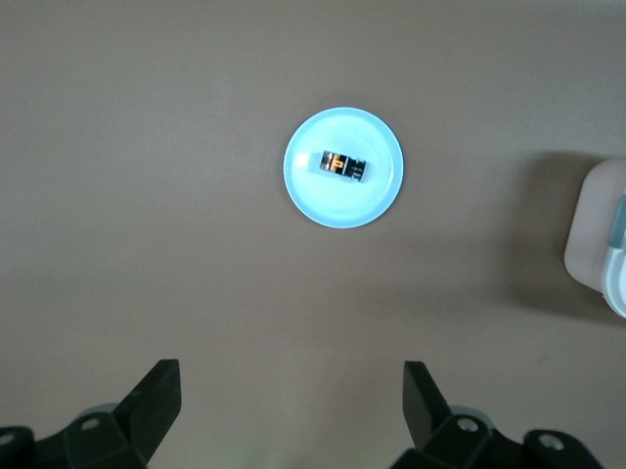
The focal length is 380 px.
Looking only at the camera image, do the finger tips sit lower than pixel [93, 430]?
no
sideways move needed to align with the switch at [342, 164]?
right 2.0 inches
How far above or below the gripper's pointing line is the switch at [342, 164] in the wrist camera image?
up 5.4 inches
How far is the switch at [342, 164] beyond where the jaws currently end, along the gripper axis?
16.4 inches
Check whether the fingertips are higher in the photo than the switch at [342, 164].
no
